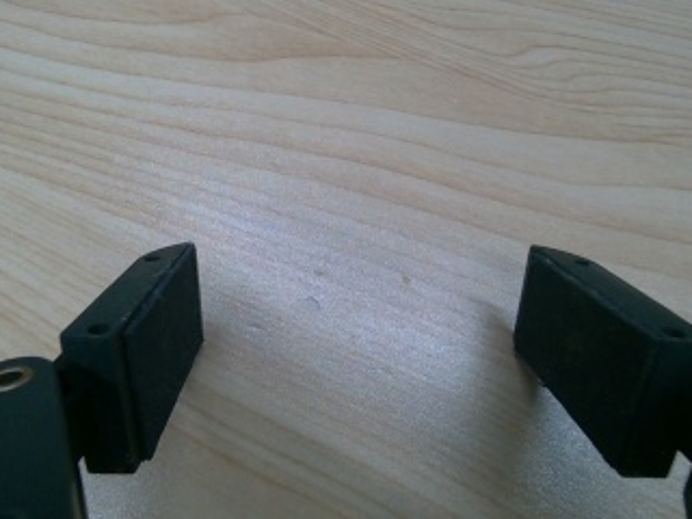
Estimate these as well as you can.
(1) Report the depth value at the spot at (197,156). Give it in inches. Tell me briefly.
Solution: The spot at (197,156) is at a depth of 6.6 inches.
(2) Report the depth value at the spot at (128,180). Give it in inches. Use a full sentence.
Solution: The camera sees the spot at (128,180) at a depth of 6.4 inches.
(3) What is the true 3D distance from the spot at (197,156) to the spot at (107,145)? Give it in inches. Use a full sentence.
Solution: The distance from the spot at (197,156) to the spot at (107,145) is 1.4 inches.
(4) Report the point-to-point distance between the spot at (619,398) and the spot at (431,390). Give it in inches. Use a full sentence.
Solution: Going straight from the spot at (619,398) to the spot at (431,390) covers 2.5 inches.
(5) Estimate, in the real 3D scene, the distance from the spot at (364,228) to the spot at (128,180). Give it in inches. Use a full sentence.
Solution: The direct distance between the spot at (364,228) and the spot at (128,180) works out to 3.3 inches.
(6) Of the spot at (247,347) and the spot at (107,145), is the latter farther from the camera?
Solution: yes
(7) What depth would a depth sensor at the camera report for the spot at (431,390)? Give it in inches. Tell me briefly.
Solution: The spot at (431,390) sits 5.3 inches from the camera.
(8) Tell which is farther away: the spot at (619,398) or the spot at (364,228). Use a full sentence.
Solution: Between the spot at (619,398) and the spot at (364,228), the greater distance from the camera belongs to the spot at (364,228).
